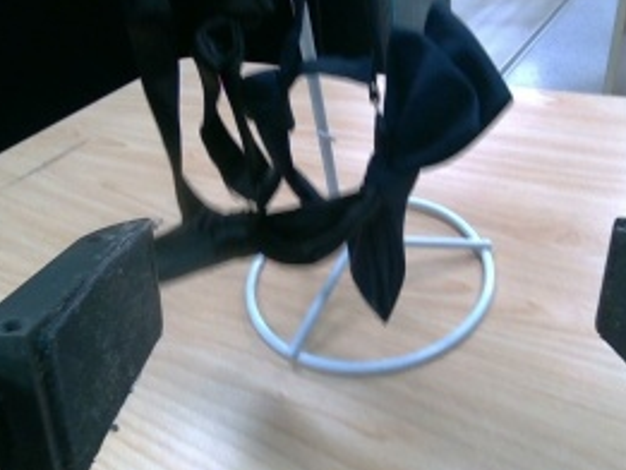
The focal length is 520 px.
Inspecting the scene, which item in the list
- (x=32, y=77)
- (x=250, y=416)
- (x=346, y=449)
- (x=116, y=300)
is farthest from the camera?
(x=32, y=77)

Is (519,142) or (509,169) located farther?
(519,142)

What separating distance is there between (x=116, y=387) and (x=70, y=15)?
49.69 inches

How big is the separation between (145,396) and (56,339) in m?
0.208

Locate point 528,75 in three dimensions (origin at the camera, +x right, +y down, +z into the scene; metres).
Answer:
(0.829, -0.612, 1.937)

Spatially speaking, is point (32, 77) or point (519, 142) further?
point (32, 77)

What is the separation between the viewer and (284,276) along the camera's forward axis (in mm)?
303

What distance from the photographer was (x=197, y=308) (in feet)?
0.971

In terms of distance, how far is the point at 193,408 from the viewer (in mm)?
245

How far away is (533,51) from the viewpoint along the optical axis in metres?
2.097

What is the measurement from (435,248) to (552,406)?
0.364 ft

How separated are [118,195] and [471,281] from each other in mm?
277

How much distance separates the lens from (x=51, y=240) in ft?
1.239

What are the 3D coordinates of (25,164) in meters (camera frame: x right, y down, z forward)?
(-0.263, -0.065, 0.487)

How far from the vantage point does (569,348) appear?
0.758 feet

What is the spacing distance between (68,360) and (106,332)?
1.1cm

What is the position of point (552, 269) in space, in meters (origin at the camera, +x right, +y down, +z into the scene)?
(0.127, 0.018, 0.269)

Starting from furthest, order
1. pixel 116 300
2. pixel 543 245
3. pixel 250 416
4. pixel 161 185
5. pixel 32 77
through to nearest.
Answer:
1. pixel 32 77
2. pixel 161 185
3. pixel 543 245
4. pixel 250 416
5. pixel 116 300

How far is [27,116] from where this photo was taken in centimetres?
109.6

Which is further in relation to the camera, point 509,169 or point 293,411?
point 509,169

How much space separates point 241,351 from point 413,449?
99mm

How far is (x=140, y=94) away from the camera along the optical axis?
0.578m

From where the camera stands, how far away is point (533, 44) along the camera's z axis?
2154mm
